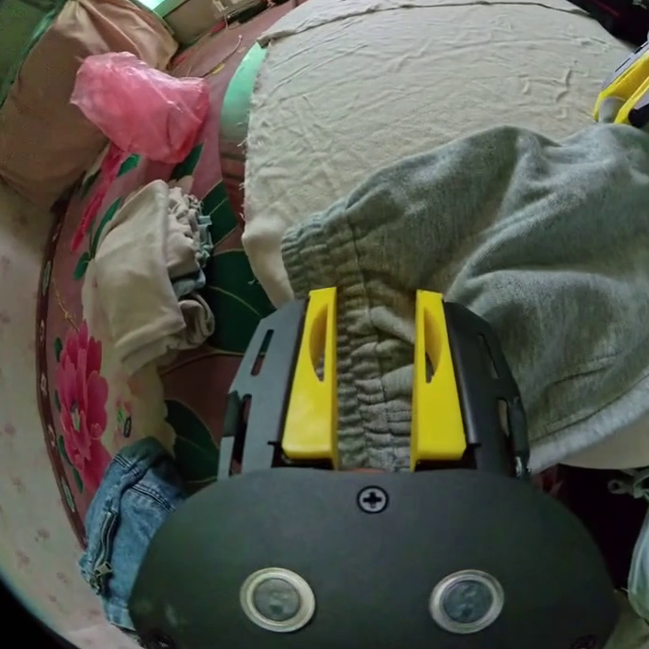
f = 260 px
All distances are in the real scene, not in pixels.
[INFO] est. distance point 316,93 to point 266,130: 8.2 centimetres
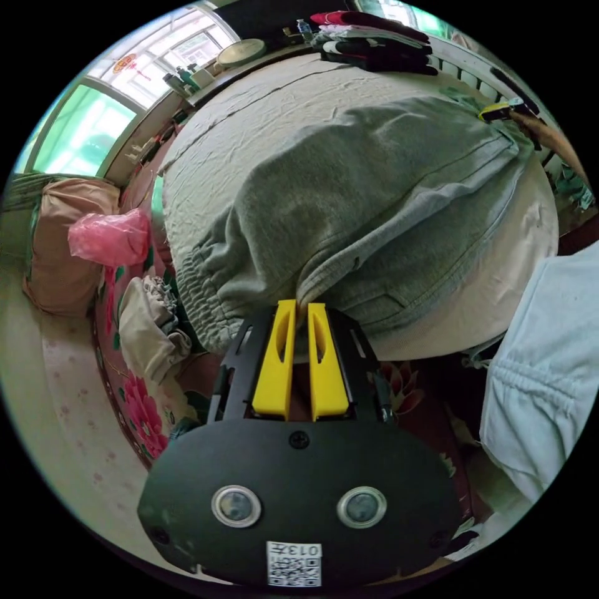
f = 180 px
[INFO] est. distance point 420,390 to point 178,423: 64.0 centimetres
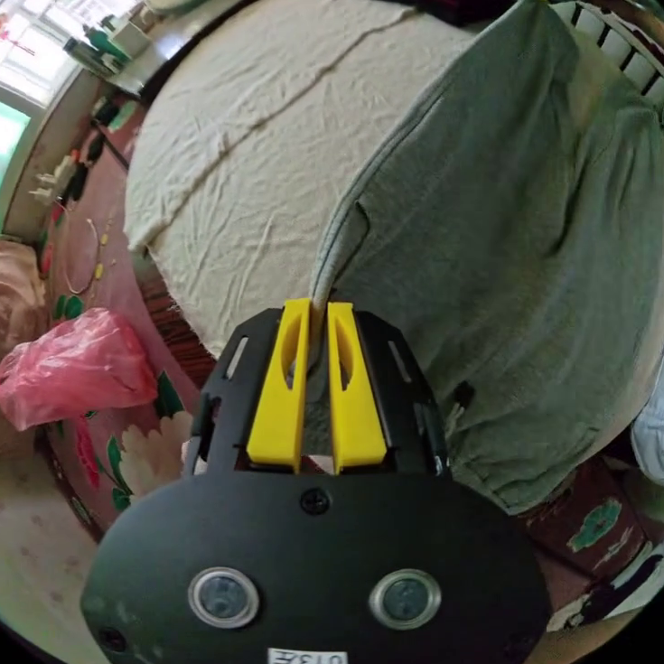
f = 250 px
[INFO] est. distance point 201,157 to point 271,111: 14.1 centimetres
